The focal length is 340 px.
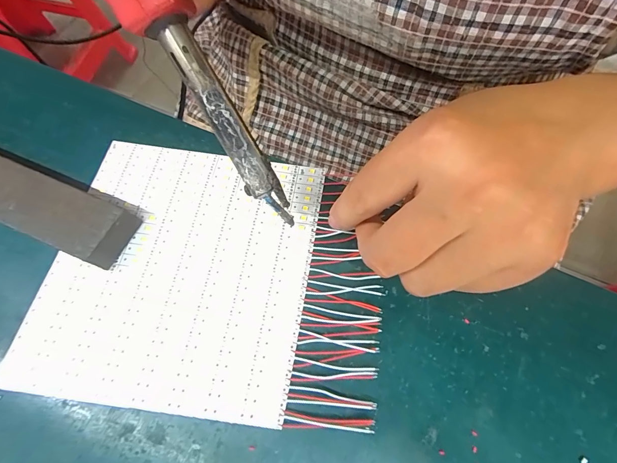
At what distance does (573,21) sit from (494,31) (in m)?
0.032

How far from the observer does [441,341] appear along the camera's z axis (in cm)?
18.0

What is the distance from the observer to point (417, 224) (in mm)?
126

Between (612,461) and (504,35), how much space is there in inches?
8.24

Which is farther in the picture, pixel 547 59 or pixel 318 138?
pixel 318 138

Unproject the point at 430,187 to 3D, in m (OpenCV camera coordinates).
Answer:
(0.046, -0.016, 0.121)

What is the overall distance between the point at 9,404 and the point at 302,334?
13.9 cm

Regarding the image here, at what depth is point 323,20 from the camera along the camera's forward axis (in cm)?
18.4

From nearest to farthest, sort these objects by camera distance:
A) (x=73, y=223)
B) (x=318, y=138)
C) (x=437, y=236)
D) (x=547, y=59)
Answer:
(x=437, y=236), (x=547, y=59), (x=73, y=223), (x=318, y=138)

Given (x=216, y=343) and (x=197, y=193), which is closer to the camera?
(x=216, y=343)

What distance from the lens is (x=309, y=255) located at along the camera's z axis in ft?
0.649

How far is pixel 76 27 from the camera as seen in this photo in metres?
1.304

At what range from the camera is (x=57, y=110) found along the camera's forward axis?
24.0 centimetres

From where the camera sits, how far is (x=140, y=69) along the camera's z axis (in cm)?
117.5

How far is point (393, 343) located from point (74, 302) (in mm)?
169

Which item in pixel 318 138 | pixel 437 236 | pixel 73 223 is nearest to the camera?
pixel 437 236

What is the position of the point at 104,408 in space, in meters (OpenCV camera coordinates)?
(-0.096, 0.083, 0.179)

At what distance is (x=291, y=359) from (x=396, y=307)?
62 millimetres

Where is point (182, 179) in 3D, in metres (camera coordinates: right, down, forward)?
(-0.077, -0.033, 0.218)

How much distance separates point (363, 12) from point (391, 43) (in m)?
0.022

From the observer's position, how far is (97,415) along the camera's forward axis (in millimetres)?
178

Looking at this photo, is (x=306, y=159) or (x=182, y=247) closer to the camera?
(x=182, y=247)

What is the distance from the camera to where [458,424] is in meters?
0.166
